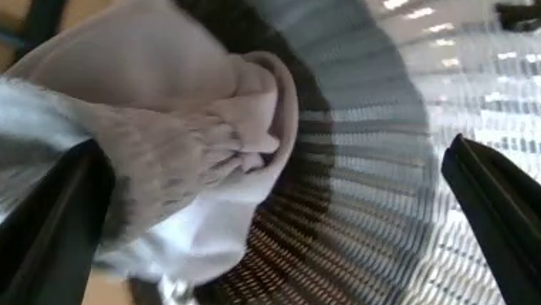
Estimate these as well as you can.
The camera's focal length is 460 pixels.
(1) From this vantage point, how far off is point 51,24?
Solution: 0.575m.
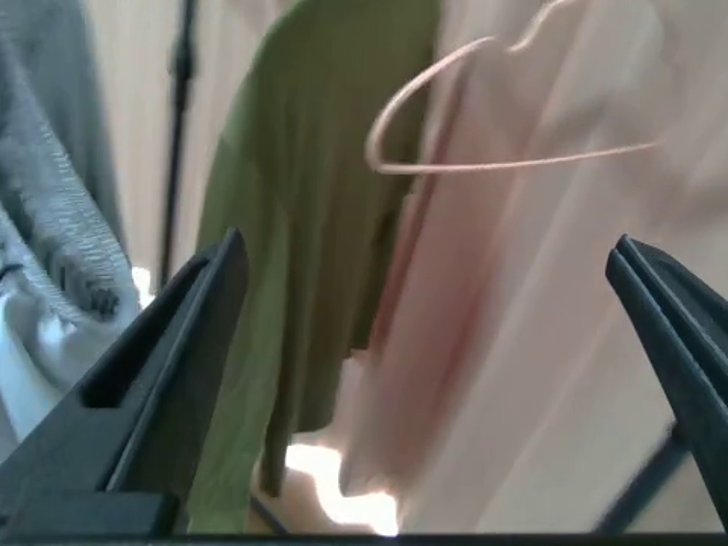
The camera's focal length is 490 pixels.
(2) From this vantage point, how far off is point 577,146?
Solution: 0.576m.
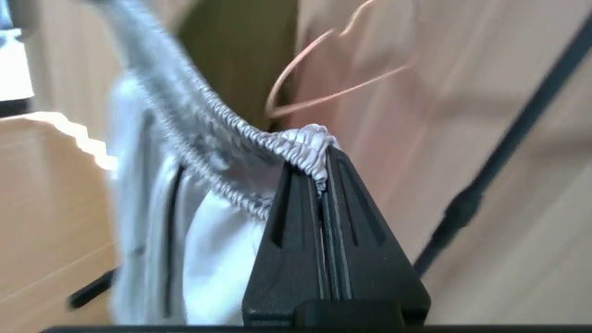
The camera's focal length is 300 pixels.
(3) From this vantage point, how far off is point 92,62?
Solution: 1.027m.
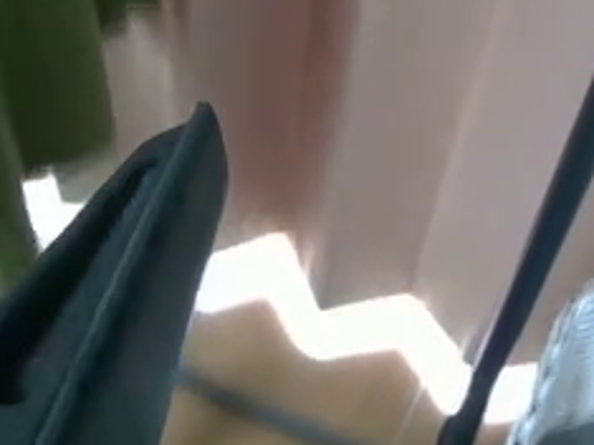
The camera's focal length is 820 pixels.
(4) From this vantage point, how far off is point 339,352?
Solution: 1.007m.
